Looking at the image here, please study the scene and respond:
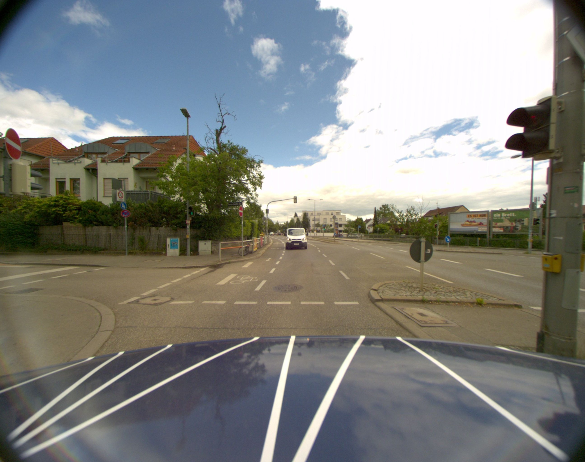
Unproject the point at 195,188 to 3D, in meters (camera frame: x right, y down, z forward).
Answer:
(-5.87, -2.68, 12.26)

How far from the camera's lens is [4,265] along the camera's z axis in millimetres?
9372

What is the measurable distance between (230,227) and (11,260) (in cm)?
1134

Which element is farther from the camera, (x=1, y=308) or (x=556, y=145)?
(x=1, y=308)

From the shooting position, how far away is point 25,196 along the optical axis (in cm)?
402

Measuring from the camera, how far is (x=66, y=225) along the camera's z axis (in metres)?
11.8

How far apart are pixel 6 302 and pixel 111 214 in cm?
813

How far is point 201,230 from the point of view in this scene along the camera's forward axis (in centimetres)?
1256

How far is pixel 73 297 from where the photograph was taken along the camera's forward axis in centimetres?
536

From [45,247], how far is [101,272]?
7594mm

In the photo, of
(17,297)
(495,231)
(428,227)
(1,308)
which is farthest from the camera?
(428,227)

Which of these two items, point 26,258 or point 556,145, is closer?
point 556,145

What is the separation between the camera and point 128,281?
6928 millimetres

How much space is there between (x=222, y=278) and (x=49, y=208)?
12.3m

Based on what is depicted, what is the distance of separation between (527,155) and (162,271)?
10769 mm

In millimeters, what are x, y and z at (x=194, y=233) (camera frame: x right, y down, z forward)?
(-6157, 18, 12721)

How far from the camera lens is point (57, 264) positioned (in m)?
9.44

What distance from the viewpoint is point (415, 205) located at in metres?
31.2

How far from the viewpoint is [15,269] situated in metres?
8.53

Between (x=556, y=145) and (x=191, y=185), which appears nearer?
(x=556, y=145)

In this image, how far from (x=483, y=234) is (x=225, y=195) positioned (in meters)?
31.6

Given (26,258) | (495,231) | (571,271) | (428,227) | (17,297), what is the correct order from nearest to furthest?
1. (17,297)
2. (571,271)
3. (26,258)
4. (495,231)
5. (428,227)

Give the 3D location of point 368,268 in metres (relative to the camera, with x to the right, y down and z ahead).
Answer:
(3.05, 1.44, 8.37)
